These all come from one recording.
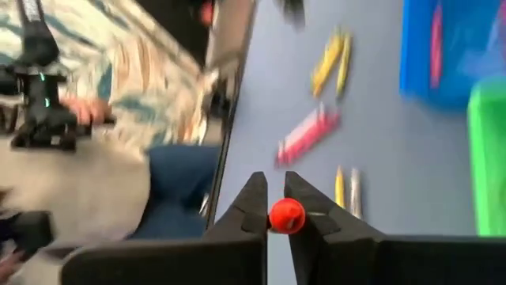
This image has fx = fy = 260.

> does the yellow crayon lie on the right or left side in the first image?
Right.
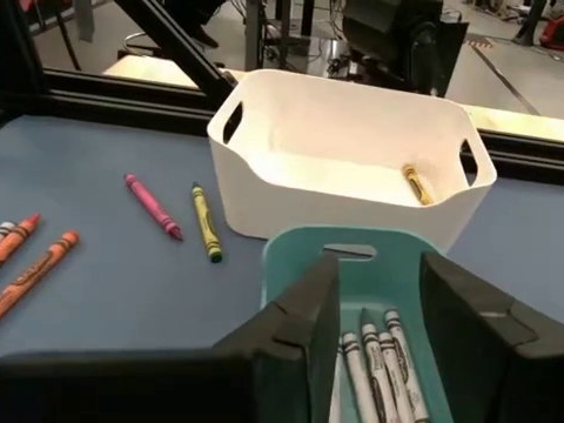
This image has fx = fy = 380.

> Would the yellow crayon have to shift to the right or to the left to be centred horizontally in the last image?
Right.
